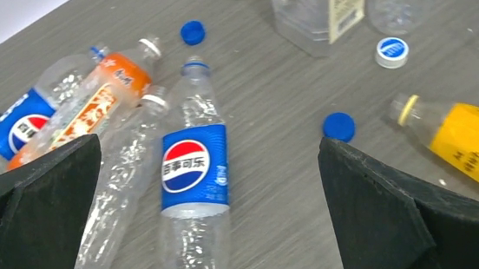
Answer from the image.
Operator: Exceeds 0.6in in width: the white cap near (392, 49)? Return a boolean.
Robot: True
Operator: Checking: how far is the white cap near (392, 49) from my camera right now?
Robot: 15.2in.
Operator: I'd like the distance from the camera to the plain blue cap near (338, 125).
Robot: 14.3in.
